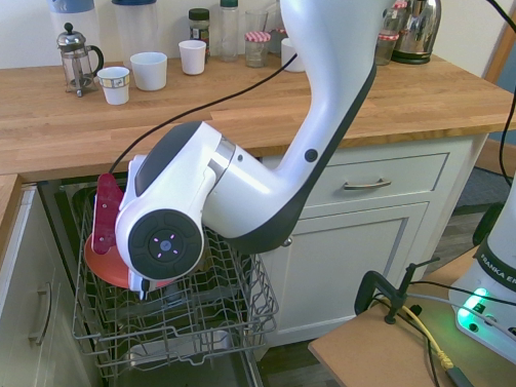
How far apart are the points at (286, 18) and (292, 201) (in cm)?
18.8
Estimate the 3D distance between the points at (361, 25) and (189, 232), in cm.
24.7
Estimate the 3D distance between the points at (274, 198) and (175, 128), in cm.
13.1
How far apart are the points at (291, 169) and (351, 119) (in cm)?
8.0
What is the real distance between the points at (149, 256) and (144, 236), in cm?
2.0
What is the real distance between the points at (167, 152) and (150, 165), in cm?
2.3
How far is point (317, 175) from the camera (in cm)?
44.1
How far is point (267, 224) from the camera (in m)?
0.442
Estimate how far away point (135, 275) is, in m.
0.549
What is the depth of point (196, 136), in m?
0.423
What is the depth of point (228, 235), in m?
0.462
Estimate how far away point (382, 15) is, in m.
0.370
